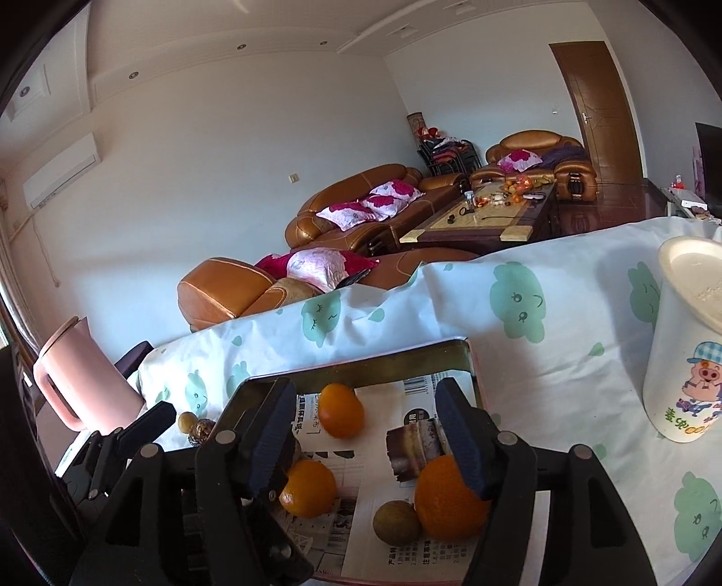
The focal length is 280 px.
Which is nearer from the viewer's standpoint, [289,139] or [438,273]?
[438,273]

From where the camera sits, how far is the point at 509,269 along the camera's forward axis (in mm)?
195

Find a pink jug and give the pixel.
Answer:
(75, 379)

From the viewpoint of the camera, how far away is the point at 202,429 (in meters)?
0.230

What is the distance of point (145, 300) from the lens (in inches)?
70.45

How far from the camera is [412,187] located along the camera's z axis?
115.27 inches

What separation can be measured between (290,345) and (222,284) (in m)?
1.096

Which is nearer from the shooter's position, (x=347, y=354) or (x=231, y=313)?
(x=347, y=354)

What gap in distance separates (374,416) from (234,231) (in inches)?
99.72

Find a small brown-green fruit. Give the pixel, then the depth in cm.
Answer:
(397,523), 10.9 cm

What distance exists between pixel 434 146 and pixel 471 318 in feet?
13.445

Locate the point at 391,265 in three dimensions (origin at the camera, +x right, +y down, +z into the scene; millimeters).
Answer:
(144, -245, 1487)

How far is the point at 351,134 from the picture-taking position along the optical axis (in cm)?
303.7

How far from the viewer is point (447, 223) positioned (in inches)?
61.87

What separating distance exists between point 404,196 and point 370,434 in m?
2.896

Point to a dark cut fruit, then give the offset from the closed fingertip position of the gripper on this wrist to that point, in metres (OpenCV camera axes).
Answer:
[413, 444], offset (0.026, 0.037, 0.008)

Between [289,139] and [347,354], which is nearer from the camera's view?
[347,354]

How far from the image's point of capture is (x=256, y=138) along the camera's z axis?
2254 mm

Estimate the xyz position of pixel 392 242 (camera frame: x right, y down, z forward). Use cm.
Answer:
(23.0, -56.2, 223.4)

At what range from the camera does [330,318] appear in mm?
252

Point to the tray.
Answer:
(467,356)

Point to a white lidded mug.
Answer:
(686, 343)
